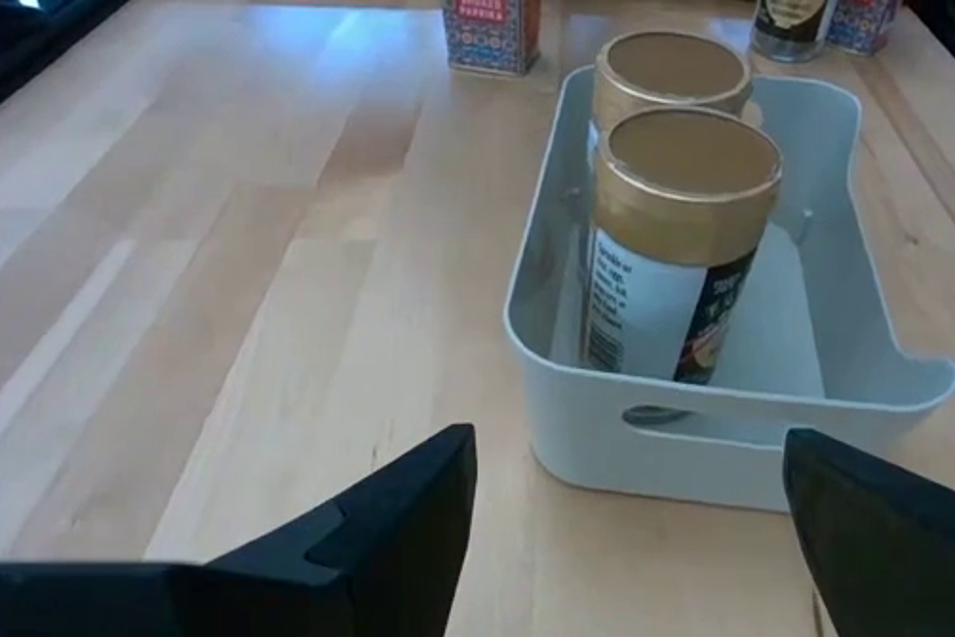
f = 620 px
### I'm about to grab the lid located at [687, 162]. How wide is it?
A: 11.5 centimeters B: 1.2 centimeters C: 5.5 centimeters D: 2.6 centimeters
C

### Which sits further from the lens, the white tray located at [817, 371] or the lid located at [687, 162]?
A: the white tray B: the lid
A

